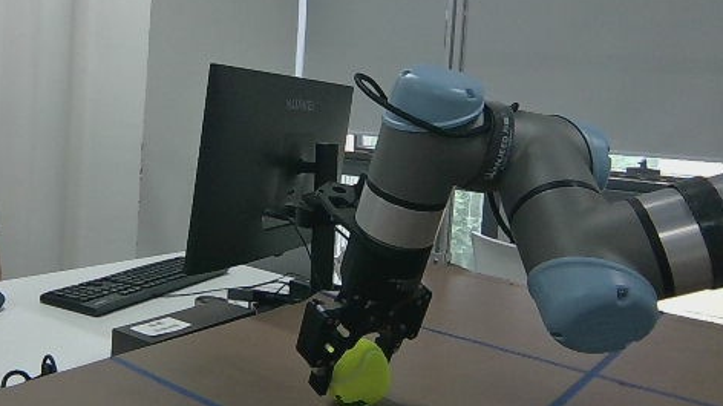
To grasp the ball at pixel x=360, y=376, the gripper must open about 2.6 inches.
The ball at pixel x=360, y=376 is at a depth of 26.7 inches.
The distance between the lens and the monitor at pixel x=271, y=141 is 47.2 inches.
